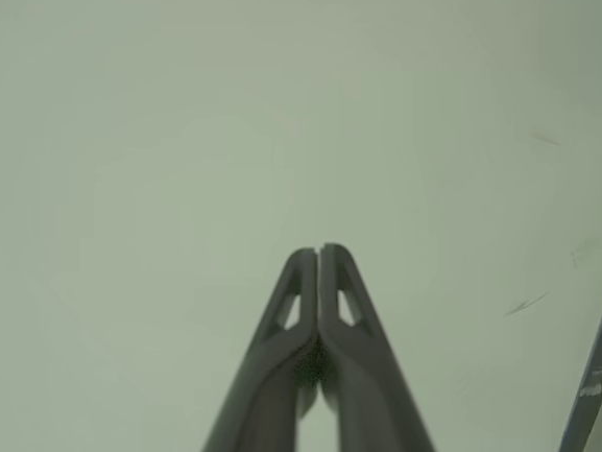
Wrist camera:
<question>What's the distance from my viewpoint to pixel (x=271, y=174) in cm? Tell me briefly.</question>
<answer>54.7 cm, roughly.</answer>
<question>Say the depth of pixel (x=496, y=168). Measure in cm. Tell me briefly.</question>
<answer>It's roughly 58.7 cm from the lens.</answer>
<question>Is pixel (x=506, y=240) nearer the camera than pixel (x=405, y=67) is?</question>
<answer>no</answer>
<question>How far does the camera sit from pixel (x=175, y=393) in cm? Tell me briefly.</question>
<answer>Roughly 64.1 cm.</answer>
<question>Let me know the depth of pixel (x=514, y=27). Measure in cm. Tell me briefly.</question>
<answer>50.5 cm.</answer>
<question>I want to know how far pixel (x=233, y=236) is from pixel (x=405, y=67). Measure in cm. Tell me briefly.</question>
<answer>Straight line: 24.9 cm.</answer>
